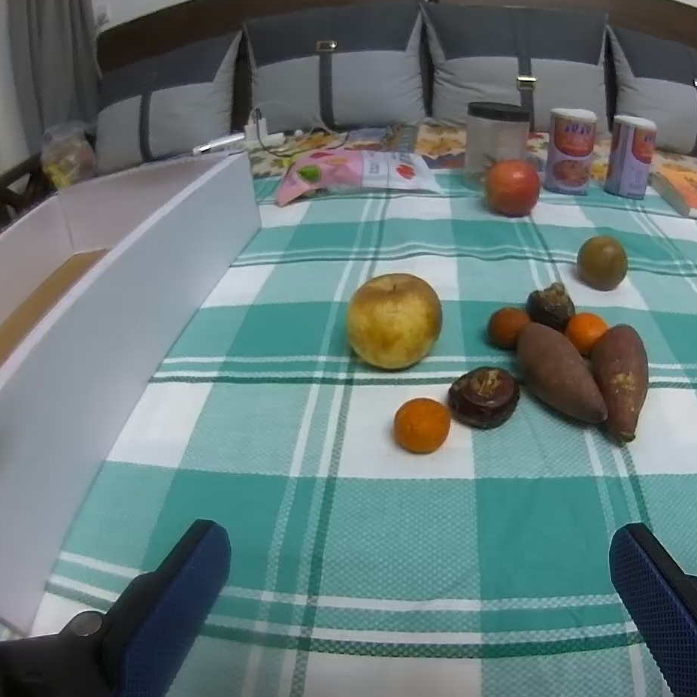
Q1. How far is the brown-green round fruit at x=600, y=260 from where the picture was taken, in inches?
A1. 14.8 inches

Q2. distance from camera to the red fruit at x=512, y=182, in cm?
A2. 47.7 centimetres

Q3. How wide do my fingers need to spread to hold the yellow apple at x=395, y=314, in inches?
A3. 2.4 inches

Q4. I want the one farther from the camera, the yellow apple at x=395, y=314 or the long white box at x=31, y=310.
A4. the long white box

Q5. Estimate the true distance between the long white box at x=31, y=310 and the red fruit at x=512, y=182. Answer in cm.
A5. 58.5 centimetres

